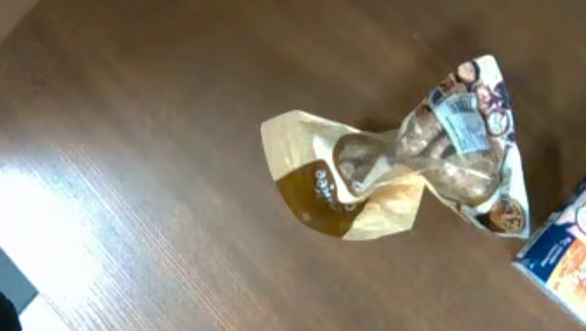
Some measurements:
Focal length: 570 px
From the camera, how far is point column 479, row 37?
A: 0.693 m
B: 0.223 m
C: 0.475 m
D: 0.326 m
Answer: C
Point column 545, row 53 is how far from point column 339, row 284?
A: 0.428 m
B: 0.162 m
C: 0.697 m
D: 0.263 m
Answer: D
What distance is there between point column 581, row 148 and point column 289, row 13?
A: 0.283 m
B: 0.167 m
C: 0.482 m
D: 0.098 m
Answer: A
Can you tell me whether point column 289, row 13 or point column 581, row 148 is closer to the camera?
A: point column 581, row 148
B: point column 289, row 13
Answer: A
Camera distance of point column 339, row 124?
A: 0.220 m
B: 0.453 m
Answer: B
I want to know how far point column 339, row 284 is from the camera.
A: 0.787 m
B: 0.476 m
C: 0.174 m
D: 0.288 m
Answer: B
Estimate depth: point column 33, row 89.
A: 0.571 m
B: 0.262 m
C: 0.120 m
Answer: A
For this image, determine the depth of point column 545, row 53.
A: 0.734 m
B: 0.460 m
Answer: B
